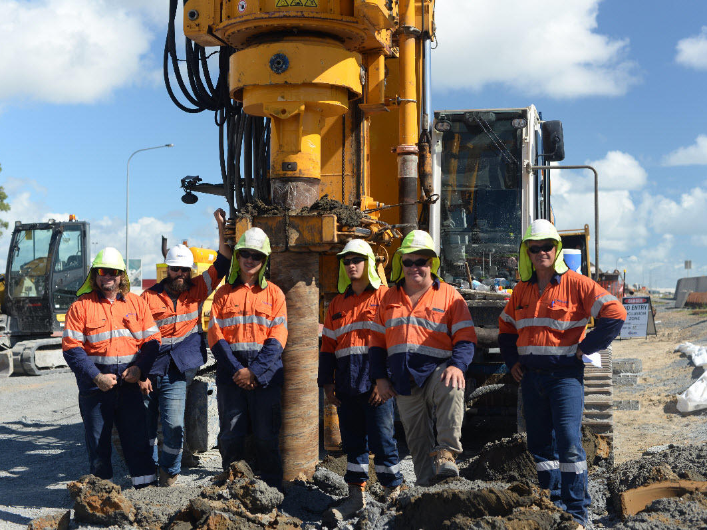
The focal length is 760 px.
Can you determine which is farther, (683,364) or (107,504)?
(683,364)

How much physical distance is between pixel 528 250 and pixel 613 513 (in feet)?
6.23

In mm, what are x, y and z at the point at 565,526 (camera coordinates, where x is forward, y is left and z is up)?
(4322, -1207, -1487)

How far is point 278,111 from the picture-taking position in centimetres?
573

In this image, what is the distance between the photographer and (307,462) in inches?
227

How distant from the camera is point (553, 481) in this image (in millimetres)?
5070

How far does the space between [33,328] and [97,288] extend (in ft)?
38.4

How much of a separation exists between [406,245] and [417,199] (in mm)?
2279

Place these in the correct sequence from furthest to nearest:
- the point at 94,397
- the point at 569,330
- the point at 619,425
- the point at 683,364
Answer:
the point at 683,364 → the point at 619,425 → the point at 94,397 → the point at 569,330

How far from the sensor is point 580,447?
15.9 feet

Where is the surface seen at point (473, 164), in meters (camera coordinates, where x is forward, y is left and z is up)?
(8.36, -1.31, 1.10)

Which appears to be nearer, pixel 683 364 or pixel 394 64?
pixel 394 64

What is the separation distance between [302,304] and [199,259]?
7127mm

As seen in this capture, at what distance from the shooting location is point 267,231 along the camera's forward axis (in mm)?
5657

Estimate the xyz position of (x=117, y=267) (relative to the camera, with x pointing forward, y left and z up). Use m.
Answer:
(5.95, 1.83, -0.02)

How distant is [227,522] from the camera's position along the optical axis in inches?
183

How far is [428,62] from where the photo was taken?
729cm

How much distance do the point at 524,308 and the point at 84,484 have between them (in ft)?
10.7

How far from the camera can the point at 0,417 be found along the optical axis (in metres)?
10.7

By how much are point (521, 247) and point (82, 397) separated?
3442 millimetres

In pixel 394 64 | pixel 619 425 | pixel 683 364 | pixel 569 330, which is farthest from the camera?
pixel 683 364

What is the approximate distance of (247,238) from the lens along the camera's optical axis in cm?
552

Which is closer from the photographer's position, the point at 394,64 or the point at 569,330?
the point at 569,330
